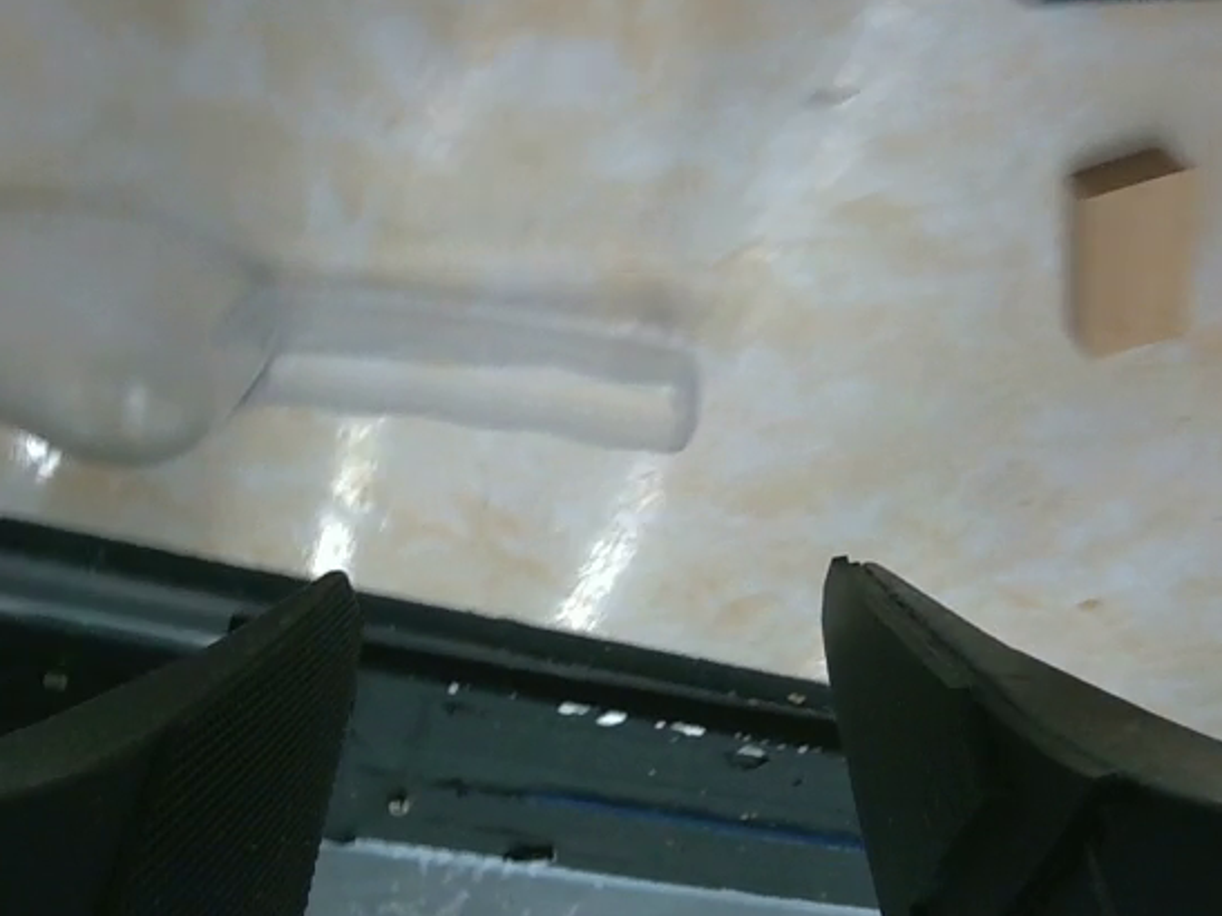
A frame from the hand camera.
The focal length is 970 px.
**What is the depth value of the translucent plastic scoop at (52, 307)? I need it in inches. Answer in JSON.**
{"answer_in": 9.8}

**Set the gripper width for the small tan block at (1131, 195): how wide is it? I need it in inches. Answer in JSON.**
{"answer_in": 1.2}

